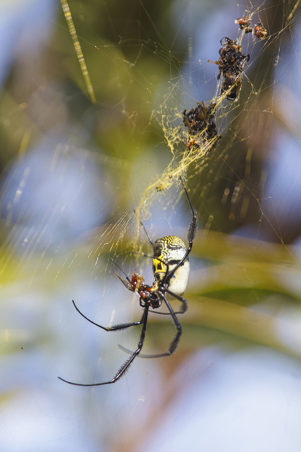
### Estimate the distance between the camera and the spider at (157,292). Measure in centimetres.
10.3

